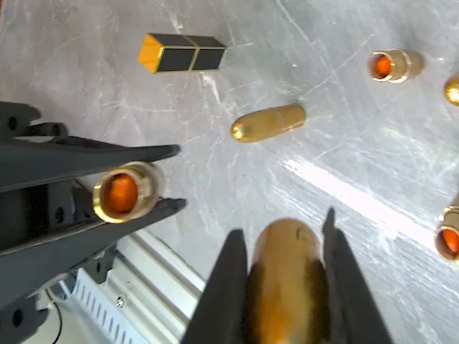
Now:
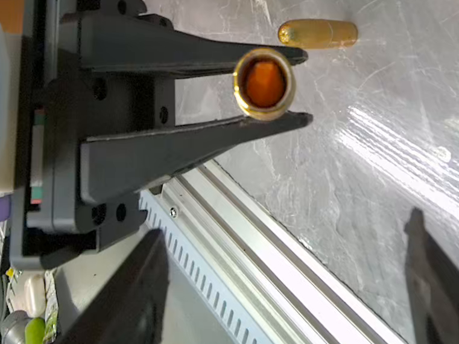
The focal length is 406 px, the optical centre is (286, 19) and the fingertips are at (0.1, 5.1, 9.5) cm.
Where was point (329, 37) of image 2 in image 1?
[278, 124]
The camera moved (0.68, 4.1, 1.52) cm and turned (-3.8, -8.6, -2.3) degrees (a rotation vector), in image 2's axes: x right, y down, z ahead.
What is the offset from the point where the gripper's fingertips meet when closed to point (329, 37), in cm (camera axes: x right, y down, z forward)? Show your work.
In image 1: (278, 124)
Lens distortion: small, but non-square pixels can throw off triangulation
Depth ~ 27.7 cm
Right of the camera = (x - centre x) * depth / focal length = (329 - 286) * 27.7 / 406 = 2.9 cm
Down from the camera = (y - centre y) * depth / focal length = (37 - 19) * 27.7 / 406 = 1.2 cm
Offset = (right, down, depth) - fingertips = (2.9, 1.2, 27.7) - (0.1, 5.1, 9.5) = (2.8, -3.9, 18.2) cm
If I closed now, would that point be between the fingertips? no
